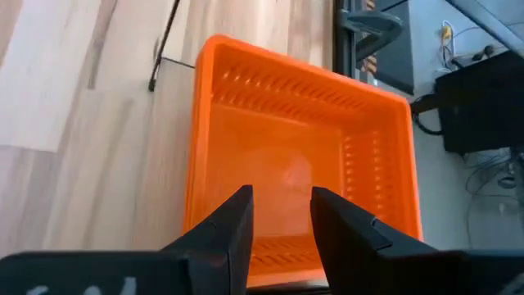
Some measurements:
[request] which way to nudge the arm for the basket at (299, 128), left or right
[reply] That's right.
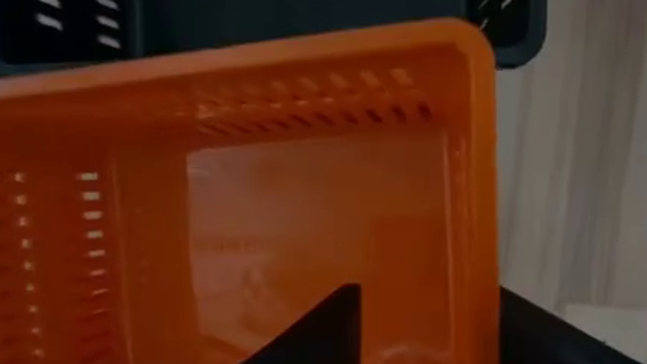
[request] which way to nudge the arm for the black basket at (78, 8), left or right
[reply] That's left.
